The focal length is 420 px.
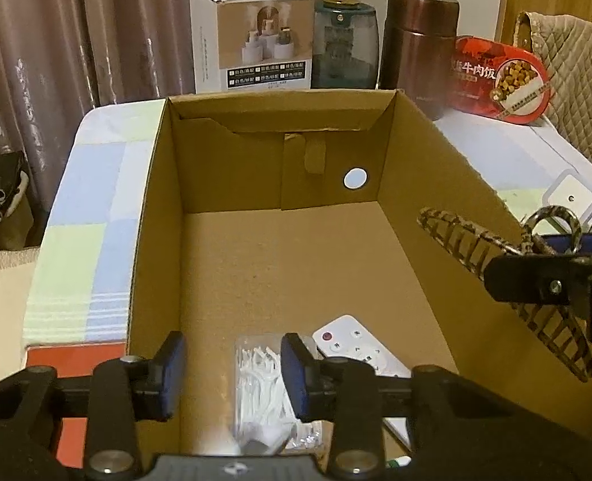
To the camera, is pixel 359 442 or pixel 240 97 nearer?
pixel 359 442

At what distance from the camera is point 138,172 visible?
46.1cm

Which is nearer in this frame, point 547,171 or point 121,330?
point 121,330

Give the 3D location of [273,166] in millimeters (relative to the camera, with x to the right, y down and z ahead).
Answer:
(-21, -69, 389)

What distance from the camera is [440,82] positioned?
583 millimetres

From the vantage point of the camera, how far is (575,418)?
172 millimetres

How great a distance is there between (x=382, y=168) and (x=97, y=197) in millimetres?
307

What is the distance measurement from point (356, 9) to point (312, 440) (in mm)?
521

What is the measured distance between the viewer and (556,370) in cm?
19.3

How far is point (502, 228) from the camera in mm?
238

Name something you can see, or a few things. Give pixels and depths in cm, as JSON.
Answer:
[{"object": "cardboard box", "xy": [432, 198], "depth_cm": 32.7}, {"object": "white remote", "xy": [350, 344], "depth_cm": 29.8}]

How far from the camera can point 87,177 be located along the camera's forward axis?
450mm

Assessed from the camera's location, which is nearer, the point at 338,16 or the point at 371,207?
the point at 371,207

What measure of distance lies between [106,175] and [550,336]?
0.47 metres

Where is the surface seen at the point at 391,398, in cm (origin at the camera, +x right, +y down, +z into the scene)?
(2.4, 3.7, 9.4)

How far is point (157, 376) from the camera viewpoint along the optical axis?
0.338 feet

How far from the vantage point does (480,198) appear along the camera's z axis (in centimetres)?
26.0

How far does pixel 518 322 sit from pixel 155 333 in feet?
0.69
